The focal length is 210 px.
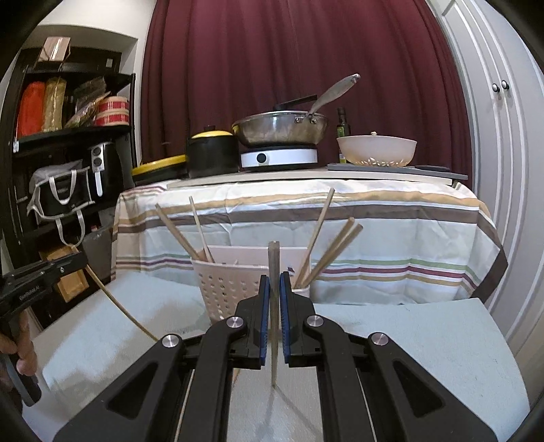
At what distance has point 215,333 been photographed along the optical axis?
0.069 m

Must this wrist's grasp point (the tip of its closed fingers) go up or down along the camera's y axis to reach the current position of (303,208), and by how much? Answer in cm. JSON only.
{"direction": "up", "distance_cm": 8.1}

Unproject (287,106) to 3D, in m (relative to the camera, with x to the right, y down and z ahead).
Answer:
(0.047, -0.413, 0.615)

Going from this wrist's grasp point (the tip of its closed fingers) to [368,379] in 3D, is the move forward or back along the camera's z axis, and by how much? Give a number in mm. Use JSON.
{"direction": "back", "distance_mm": 76}

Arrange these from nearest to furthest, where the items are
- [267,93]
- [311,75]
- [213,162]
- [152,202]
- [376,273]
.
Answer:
[376,273]
[152,202]
[213,162]
[311,75]
[267,93]

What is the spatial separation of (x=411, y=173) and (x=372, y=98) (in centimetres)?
55.3

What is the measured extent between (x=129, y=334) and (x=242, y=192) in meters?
0.427

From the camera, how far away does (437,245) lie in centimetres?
36.1

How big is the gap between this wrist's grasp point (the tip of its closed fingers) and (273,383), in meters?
0.199

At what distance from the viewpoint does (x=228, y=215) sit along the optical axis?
1.668 ft

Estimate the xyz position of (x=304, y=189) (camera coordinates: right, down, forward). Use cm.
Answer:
(6.9, -9.2, 46.5)

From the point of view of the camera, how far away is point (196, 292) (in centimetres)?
46.2

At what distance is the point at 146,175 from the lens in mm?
708

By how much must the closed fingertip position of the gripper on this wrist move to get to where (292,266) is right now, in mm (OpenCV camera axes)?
(29, 24, 209)

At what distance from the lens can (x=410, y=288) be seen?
1.368ft

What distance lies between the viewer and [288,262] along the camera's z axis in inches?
13.31

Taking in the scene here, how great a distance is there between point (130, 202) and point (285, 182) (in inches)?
25.01

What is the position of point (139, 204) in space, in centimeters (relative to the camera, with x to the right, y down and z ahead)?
(-50.3, -9.5, 65.9)

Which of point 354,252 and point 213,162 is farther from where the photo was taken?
point 213,162

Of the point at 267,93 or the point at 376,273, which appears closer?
the point at 376,273

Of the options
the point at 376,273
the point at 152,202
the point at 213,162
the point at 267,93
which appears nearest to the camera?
the point at 376,273

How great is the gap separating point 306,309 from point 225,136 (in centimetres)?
71.9

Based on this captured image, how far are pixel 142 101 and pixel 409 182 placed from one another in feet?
4.655

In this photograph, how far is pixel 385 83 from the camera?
67.2 cm

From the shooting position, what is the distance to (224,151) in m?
0.697

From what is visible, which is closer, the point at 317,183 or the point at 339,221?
the point at 339,221

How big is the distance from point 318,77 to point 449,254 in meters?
0.885
